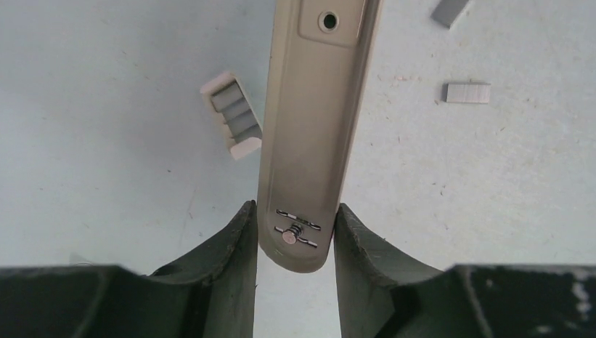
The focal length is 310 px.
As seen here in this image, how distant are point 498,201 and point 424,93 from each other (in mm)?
92

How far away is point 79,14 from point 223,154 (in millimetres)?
187

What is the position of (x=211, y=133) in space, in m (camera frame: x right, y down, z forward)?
(-0.074, -0.030, 0.267)

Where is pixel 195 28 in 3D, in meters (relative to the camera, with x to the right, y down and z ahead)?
(-0.084, -0.115, 0.255)

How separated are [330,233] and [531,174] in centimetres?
16.2

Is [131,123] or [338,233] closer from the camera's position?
[338,233]

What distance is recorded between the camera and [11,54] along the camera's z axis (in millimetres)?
312

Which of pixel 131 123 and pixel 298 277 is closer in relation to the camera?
pixel 298 277

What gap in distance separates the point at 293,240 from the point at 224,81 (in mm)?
157

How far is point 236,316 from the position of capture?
8.0 centimetres

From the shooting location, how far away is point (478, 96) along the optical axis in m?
0.20

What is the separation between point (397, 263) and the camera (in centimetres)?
7.5

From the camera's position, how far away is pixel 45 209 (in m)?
0.34

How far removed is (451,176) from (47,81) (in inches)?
14.84

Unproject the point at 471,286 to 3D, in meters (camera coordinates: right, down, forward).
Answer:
(0.018, 0.012, 0.033)

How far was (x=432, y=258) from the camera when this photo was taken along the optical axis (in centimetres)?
23.4

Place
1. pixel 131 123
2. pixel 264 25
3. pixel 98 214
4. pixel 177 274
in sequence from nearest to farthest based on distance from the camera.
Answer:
1. pixel 177 274
2. pixel 264 25
3. pixel 131 123
4. pixel 98 214

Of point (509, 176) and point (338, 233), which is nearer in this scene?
point (338, 233)

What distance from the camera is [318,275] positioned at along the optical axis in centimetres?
26.2

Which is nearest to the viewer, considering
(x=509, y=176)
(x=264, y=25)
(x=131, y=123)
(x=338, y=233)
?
(x=338, y=233)

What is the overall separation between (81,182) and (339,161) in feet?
0.99

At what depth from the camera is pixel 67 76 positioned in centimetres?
29.8

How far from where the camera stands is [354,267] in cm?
8.4
